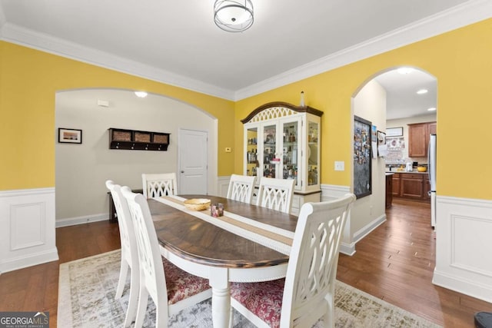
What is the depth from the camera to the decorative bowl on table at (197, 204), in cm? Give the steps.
Edge pixels: (184, 204), (210, 204)
Actual size across the line of sight ≈ 24.7 cm
Apparent size = 210 - 184 = 26 px
Focal length ≈ 210 px
Depth = focal length * actual size / apparent size = 210 * 24.7 / 26 = 199.5 cm
